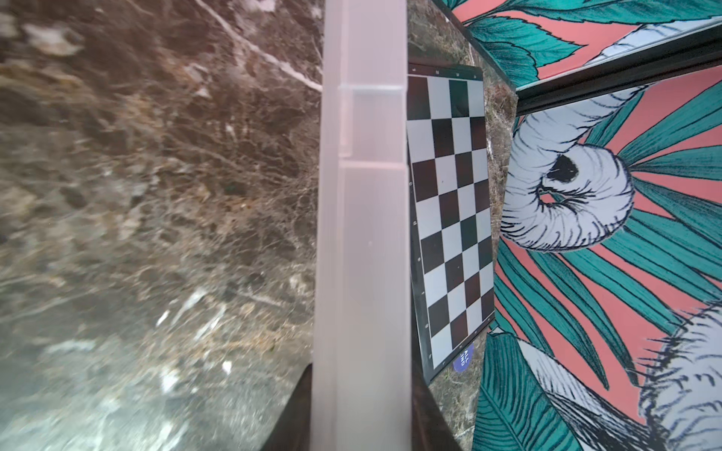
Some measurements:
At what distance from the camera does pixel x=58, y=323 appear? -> 120 mm.
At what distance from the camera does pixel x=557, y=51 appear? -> 344 mm.
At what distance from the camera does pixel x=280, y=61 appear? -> 171 mm.
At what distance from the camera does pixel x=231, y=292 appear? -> 164 mm.
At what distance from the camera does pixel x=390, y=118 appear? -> 73 mm.
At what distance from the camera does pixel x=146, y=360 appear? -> 141 mm.
